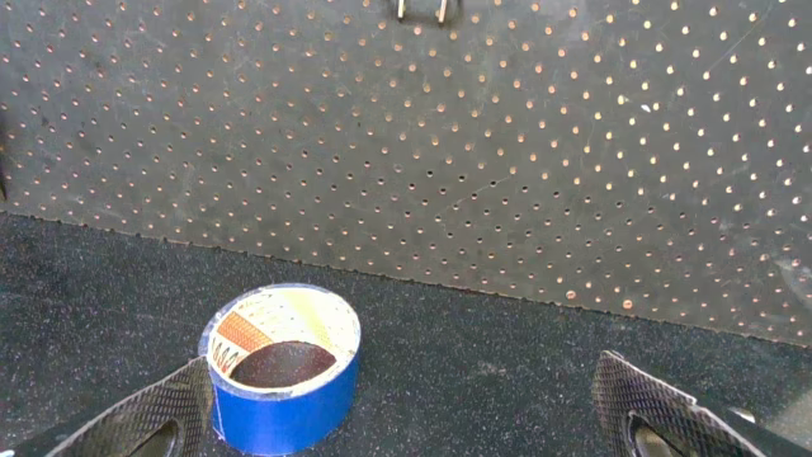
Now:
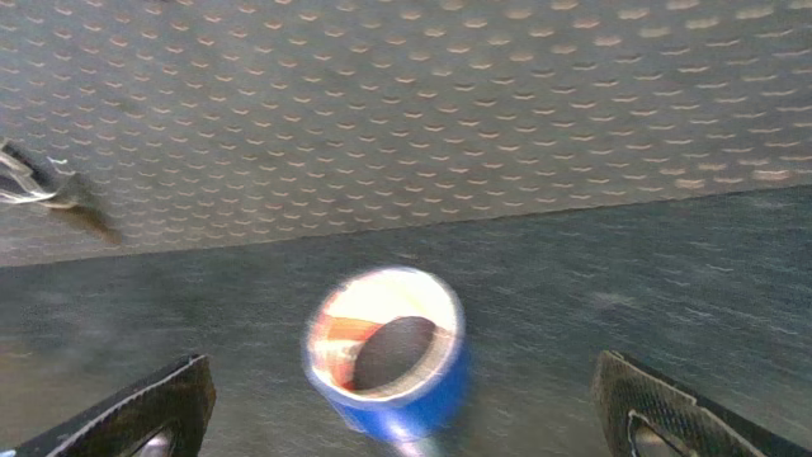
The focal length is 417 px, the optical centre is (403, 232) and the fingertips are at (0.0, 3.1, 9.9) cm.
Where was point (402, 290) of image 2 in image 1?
[310, 307]
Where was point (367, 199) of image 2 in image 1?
[296, 229]
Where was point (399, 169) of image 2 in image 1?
[336, 209]
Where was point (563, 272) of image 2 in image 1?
[455, 337]
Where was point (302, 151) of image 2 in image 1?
[253, 163]
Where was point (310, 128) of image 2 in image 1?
[270, 145]
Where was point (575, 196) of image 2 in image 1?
[477, 278]
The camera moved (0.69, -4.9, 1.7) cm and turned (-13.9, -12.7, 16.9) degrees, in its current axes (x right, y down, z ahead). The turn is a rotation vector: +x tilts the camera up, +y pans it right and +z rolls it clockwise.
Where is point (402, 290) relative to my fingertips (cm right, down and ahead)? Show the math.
Match in image 1: (310, 307)
Lens distortion: small
With the camera's turn undone = (310, 307) rotated by (13.9, 12.7, -16.9) degrees = (414, 215)
Shift in y = 215 - 290 = -75 px
Pixels from centre = 215 - 232 = -17 px
Depth = (focal length · move down - pixels from centre · move ahead) / shift = (417 · (-4.9) - (-17) · 1.7) / (-75) = (-2043.3 - (-28.9)) / (-75) = -2014.4 / (-75) = 26.9 cm
Right of the camera = (x - centre x) · depth / focal length = (402 - 403) · 26.9 / 417 = -0.1 cm
Down from the camera = (y - centre y) · depth / focal length = (290 - 232) · 26.9 / 417 = 3.7 cm
From the fingertips = (right, down, depth) - fingertips = (-0.1, 3.7, 26.9) - (0.0, 3.1, 9.9) = (-0.1, 0.6, 17.0) cm
Would closing now pinch that exact spot? no
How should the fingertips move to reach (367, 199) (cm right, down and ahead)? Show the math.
Match in image 1: (296, 229)
Lens distortion: small
With the camera's turn undone = (296, 229) rotated by (13.9, 12.7, -16.9) degrees = (377, 146)
Shift in y = 146 - 199 = -53 px
Pixels from centre = 146 - 232 = -86 px
Depth = (focal length · move down - pixels from centre · move ahead) / shift = (417 · (-4.9) - (-86) · 1.7) / (-53) = (-2043.3 - (-146.2)) / (-53) = -1897.1 / (-53) = 35.8 cm
Right of the camera = (x - centre x) · depth / focal length = (367 - 403) · 35.8 / 417 = -3.1 cm
Down from the camera = (y - centre y) · depth / focal length = (199 - 232) · 35.8 / 417 = -2.8 cm
From the fingertips = (right, down, depth) - fingertips = (-3.1, -2.8, 35.8) - (0.0, 3.1, 9.9) = (-3.1, -5.9, 25.9) cm
Would closing now pinch that exact spot? no
